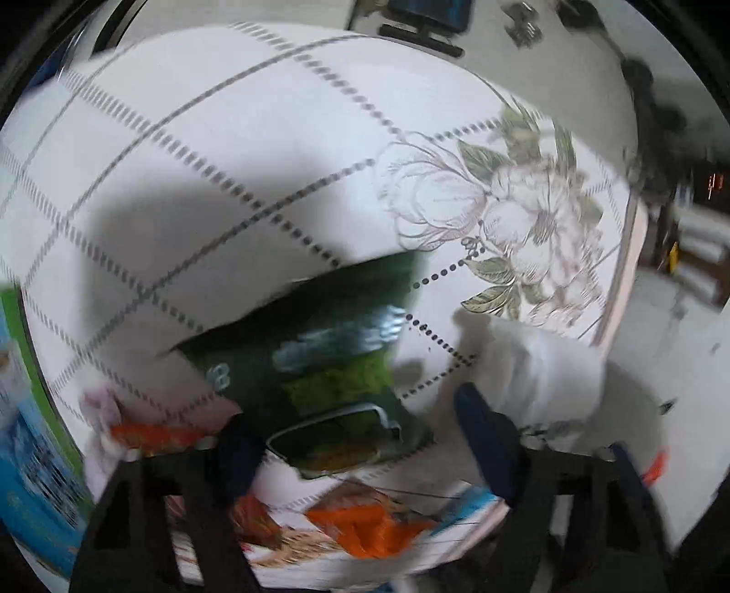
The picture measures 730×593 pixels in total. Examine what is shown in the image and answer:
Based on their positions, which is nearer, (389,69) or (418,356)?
(389,69)

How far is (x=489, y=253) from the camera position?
0.117m

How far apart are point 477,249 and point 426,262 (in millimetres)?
26

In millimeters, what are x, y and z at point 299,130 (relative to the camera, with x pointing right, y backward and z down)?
(-24, -81, -62)

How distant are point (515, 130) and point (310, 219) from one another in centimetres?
10.4

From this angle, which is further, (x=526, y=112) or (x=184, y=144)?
(x=526, y=112)

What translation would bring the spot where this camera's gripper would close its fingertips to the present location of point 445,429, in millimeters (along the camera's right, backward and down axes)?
(48, -21, 39)

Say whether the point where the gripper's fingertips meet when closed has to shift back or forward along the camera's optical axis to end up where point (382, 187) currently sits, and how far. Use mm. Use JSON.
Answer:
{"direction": "back", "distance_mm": 35}

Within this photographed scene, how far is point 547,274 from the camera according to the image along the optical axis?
5.20 inches

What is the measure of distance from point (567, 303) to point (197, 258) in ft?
0.657

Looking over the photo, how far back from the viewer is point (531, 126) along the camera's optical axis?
99 mm

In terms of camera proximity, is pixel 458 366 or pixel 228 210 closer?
pixel 228 210

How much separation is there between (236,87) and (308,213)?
0.191 ft

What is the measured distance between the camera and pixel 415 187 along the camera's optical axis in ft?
0.324

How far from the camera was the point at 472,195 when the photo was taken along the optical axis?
0.345 ft

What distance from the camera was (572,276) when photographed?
13.9 centimetres

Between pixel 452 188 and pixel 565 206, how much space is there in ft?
0.257

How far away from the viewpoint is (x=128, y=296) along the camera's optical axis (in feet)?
0.275

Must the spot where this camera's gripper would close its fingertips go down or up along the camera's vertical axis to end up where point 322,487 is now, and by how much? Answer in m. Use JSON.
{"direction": "down", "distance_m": 0.080}

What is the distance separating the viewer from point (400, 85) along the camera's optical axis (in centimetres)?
8.2

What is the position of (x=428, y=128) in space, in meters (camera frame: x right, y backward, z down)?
(0.024, -0.091, -0.070)

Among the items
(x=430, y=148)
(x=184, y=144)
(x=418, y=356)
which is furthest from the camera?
(x=418, y=356)

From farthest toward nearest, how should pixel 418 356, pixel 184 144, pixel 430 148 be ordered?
pixel 418 356 > pixel 430 148 > pixel 184 144

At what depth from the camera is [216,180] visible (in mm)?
80

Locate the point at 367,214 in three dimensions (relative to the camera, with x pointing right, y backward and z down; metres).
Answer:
(0.000, -0.098, -0.034)

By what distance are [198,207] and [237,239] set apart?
0.066 feet

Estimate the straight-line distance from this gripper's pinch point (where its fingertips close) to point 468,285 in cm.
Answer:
6.5
